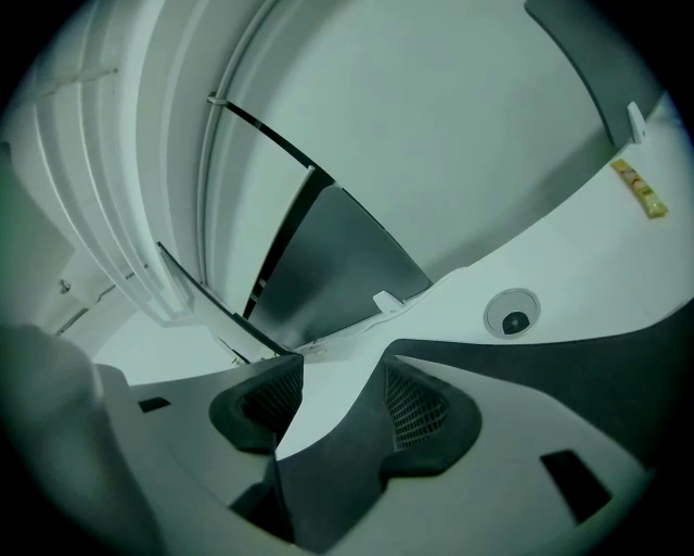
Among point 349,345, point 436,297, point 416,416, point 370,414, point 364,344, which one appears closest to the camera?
point 416,416

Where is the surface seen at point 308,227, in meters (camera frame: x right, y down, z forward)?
(-0.066, -0.083, 0.277)

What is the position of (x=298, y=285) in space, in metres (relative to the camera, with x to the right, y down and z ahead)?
(-0.114, 0.024, 0.385)

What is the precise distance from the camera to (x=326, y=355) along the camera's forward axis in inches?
16.64

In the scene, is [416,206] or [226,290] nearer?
[416,206]

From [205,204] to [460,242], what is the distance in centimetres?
131.1

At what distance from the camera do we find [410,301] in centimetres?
30.3

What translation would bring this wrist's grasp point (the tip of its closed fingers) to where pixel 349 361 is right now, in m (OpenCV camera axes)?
(0.015, 0.129, 0.218)

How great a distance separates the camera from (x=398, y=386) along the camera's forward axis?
74 mm

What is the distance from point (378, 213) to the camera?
0.494 m

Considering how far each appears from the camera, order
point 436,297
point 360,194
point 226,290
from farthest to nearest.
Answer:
point 226,290 → point 360,194 → point 436,297

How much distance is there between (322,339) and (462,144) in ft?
2.265

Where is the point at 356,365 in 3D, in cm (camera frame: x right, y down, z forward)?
(2.0, 17.6, 29.7)

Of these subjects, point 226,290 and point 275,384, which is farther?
point 226,290

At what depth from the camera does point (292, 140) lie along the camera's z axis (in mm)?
443

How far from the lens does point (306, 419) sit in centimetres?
26.9

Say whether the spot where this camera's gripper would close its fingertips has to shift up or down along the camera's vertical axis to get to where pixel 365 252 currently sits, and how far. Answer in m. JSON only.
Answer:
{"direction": "up", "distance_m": 0.091}

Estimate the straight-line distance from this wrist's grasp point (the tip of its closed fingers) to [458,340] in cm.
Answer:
15.8

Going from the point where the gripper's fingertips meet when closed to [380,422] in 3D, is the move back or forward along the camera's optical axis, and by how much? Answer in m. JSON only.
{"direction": "forward", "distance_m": 0.056}

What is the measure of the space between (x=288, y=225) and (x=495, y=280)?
0.695 meters

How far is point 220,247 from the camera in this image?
957 millimetres

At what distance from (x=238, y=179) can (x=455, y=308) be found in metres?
0.900

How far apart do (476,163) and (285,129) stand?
0.584m

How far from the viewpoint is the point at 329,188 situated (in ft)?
0.742

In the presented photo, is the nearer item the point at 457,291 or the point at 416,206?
the point at 457,291

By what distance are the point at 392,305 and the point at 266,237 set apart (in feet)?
2.251

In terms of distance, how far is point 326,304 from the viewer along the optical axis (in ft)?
1.291
